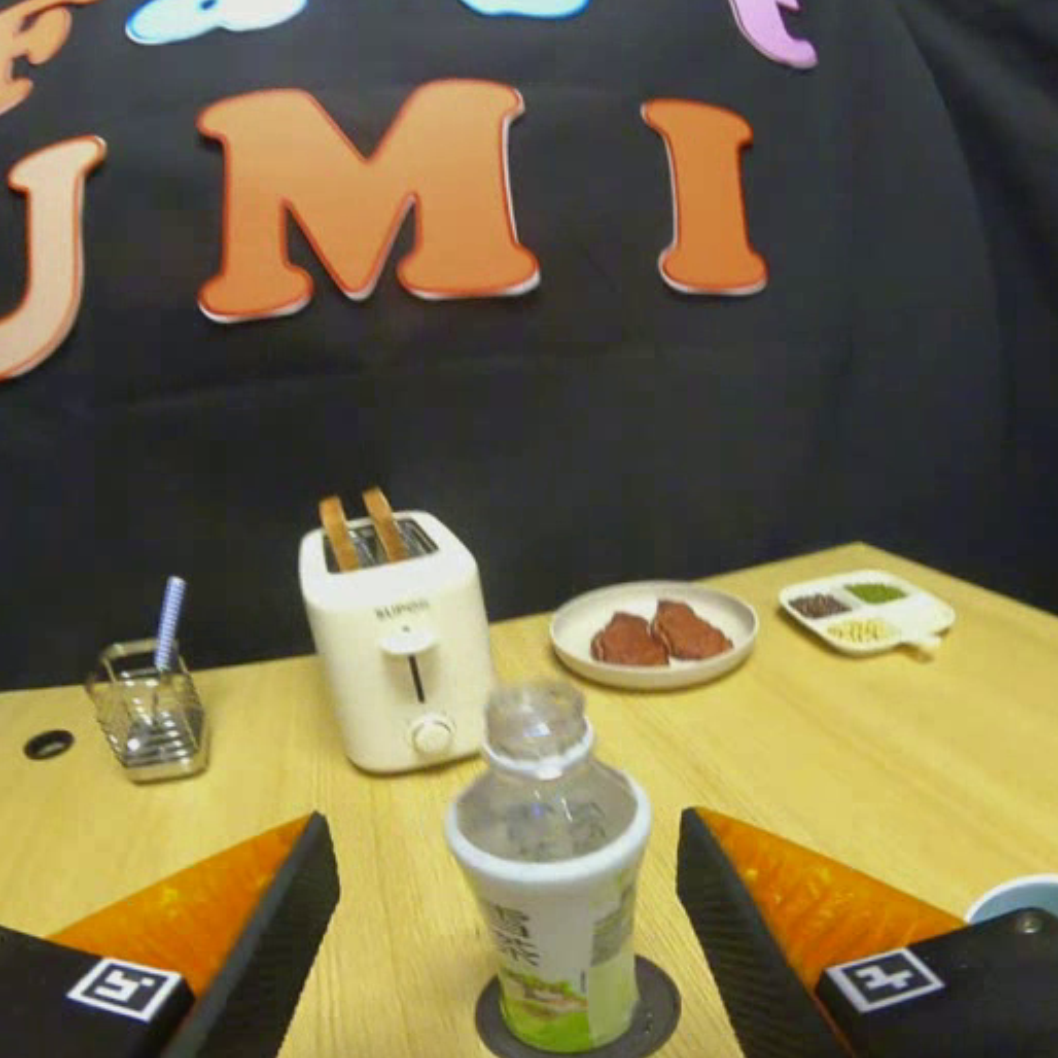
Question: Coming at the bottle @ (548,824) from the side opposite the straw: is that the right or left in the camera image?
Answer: Right

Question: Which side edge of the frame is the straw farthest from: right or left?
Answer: Right

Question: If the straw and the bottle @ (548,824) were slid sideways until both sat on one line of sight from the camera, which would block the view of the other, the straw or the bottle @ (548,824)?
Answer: The bottle

